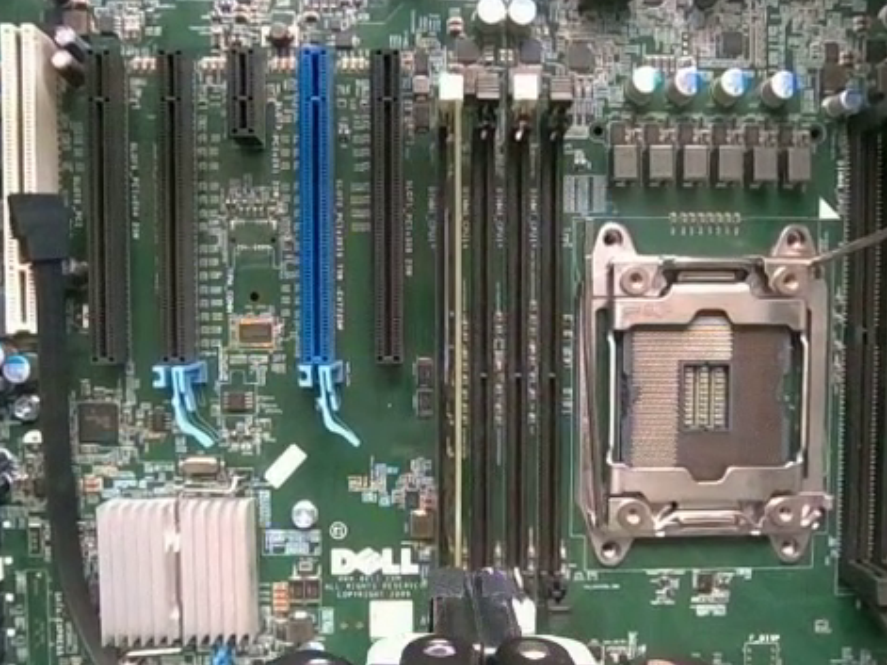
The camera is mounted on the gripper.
The distance of the heatsink at pixel <177, 577> from the motherboard at pixel <454, 204> is about 136 mm.
The depth of the heatsink at pixel <177, 577> is 216 mm.
The processor socket sits 222 mm from the camera.
For the heatsink at pixel <177, 577>, the width is 45 mm.
